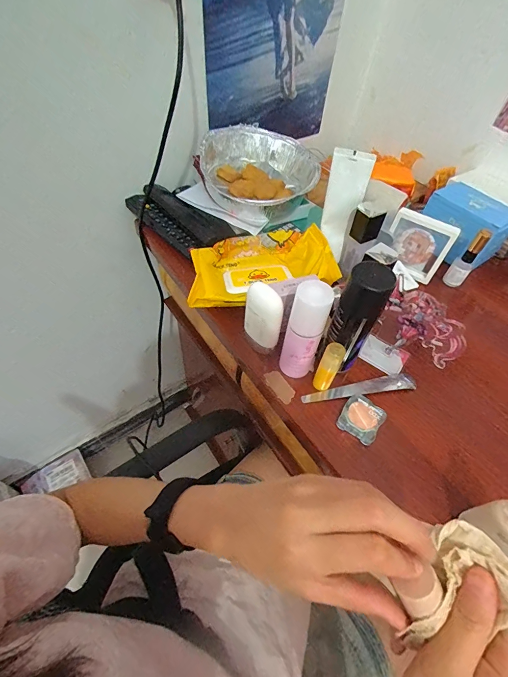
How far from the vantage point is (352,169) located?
1.404ft

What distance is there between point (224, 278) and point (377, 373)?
236 millimetres

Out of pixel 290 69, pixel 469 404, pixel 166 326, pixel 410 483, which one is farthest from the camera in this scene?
pixel 166 326

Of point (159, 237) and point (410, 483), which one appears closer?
point (410, 483)

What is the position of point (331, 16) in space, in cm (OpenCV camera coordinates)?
(13.1, -54.7, 57.3)

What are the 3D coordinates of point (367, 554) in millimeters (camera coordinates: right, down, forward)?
(59, 113, 175)

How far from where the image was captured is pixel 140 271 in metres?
0.75

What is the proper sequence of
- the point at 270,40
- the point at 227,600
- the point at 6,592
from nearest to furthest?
the point at 6,592 < the point at 227,600 < the point at 270,40

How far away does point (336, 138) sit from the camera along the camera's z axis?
781 mm

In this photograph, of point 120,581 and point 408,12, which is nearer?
point 120,581

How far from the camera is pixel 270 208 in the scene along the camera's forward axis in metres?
0.49

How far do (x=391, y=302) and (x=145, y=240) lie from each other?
39.0 centimetres

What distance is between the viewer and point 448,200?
52.3cm

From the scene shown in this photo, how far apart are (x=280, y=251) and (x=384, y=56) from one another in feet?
1.69

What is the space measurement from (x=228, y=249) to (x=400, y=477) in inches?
14.48

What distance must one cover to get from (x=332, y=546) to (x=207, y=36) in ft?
2.08

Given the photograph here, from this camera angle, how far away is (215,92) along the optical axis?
545mm

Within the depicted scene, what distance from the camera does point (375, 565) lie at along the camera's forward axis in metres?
0.17

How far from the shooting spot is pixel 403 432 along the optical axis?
370 mm

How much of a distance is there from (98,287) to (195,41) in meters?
0.47

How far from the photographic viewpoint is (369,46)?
2.178 ft

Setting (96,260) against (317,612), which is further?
(96,260)

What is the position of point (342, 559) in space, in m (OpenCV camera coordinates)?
(0.047, 0.117, 0.179)
